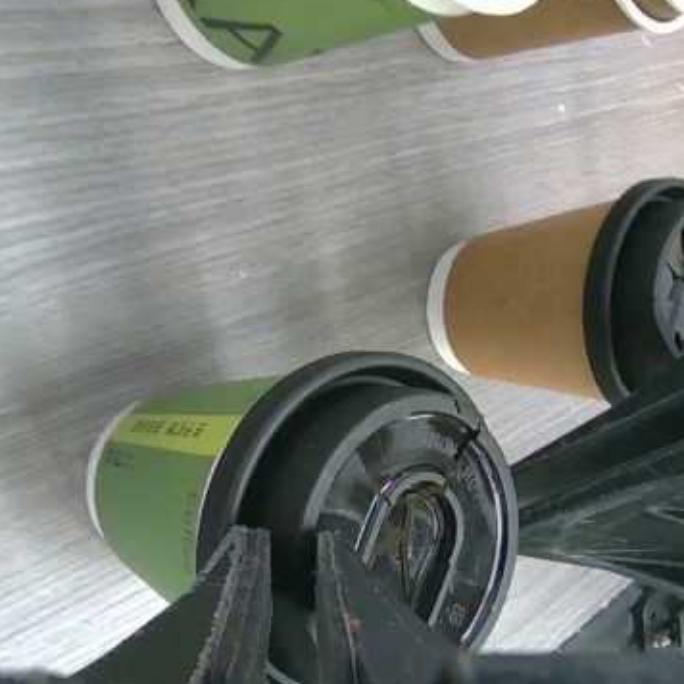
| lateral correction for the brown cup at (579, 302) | 10.1 centimeters right. |
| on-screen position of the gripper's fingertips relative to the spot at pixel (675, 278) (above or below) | Below. |
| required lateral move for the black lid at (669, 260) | Right. |
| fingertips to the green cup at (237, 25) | 16.7 centimeters. |
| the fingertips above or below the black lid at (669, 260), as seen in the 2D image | Below. |
